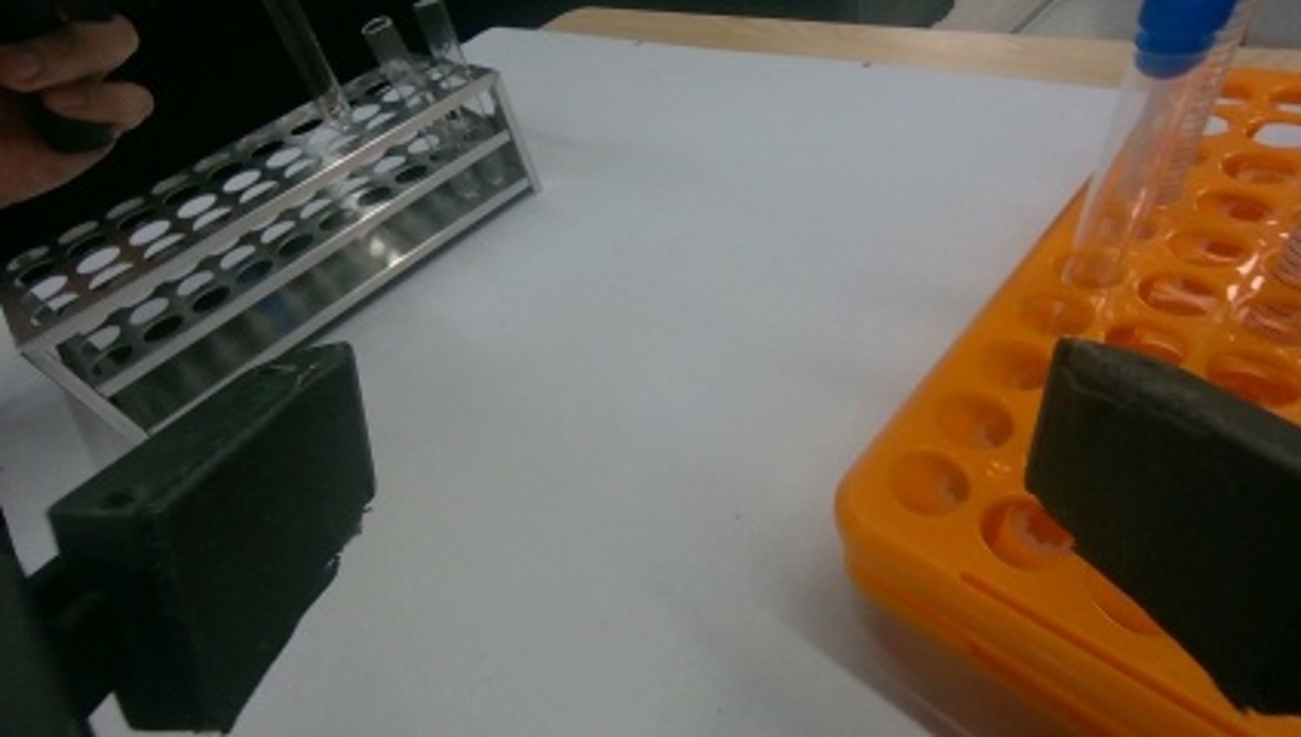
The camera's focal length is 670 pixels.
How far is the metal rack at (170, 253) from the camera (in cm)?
30.4
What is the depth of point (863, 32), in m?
0.50
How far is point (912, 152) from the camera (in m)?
0.34
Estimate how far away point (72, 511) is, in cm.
5.3
